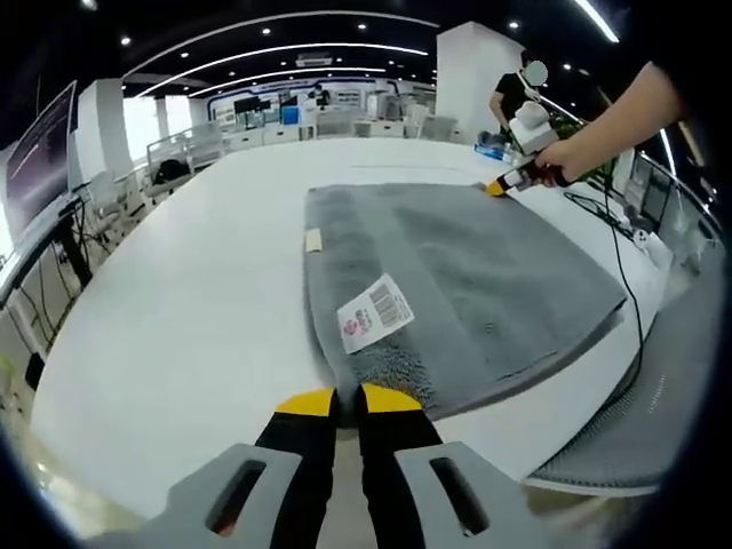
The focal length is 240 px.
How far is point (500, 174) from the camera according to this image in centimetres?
57.9

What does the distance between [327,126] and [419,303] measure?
2.890m

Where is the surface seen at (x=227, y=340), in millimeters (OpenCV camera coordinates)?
(-93, 43, 150)

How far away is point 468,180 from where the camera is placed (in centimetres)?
47.2

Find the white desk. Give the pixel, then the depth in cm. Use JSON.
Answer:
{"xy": [195, 297], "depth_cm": 18.1}

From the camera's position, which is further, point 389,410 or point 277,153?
point 277,153

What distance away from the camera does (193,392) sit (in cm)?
11.5

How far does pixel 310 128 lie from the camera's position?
2.402m

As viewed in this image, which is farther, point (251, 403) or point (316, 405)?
point (251, 403)

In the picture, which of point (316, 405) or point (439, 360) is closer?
point (316, 405)

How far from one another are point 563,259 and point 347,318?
27.3 centimetres

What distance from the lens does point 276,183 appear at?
419mm

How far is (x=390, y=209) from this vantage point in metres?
0.295

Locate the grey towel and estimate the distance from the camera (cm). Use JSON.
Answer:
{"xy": [458, 286], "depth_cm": 18.4}

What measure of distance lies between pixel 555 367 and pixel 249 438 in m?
0.199

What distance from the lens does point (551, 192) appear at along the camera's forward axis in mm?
515

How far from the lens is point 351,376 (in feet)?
0.406

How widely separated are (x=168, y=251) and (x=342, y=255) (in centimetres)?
23.6

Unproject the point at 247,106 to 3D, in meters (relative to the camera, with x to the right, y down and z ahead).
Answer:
(-2.588, -4.007, 4.156)
